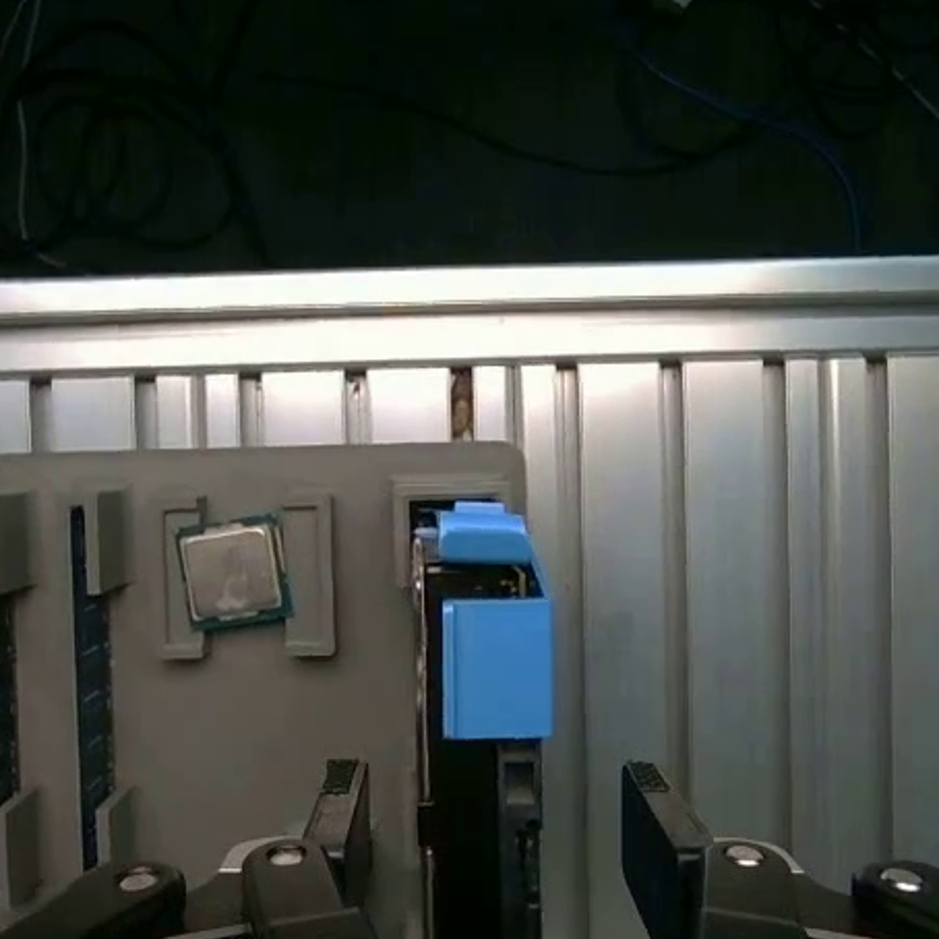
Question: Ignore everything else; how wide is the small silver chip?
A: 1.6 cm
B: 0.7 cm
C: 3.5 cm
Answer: C

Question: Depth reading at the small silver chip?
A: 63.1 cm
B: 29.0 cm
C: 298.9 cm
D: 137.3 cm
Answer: B

